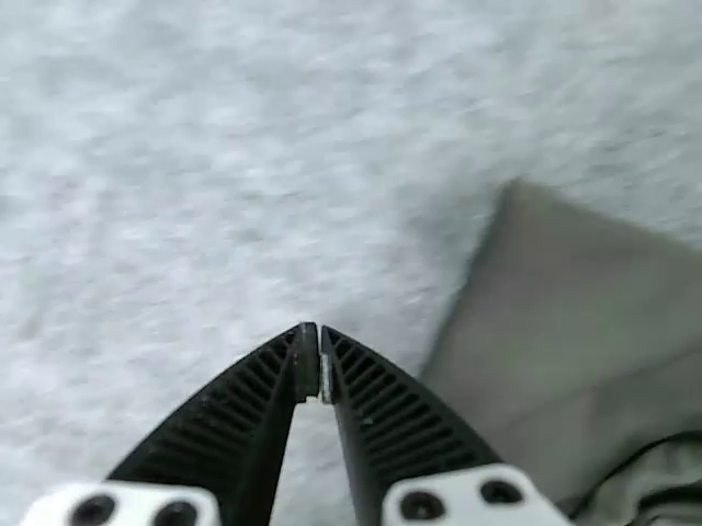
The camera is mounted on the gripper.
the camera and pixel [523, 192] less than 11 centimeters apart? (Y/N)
N
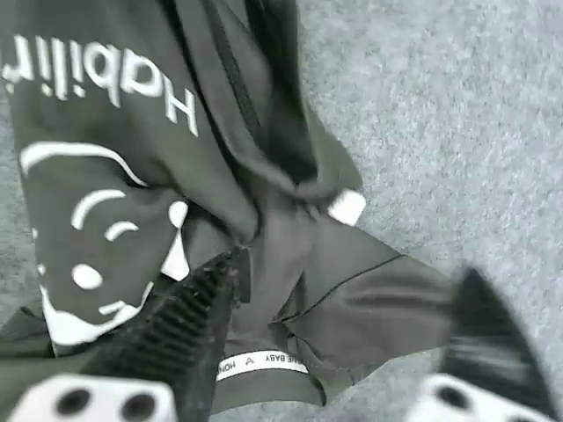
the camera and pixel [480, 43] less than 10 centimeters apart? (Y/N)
N
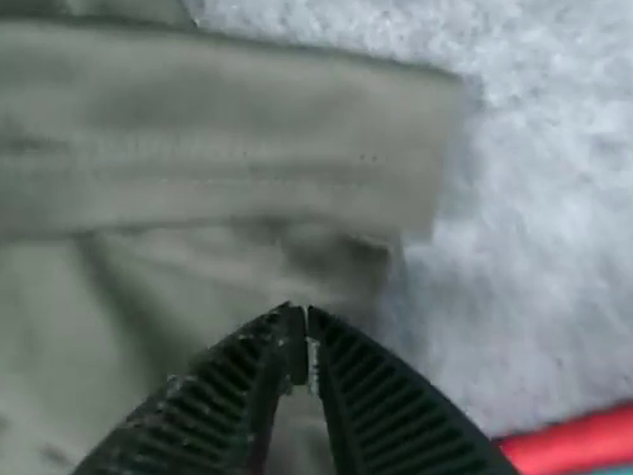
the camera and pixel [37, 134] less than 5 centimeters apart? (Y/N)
N
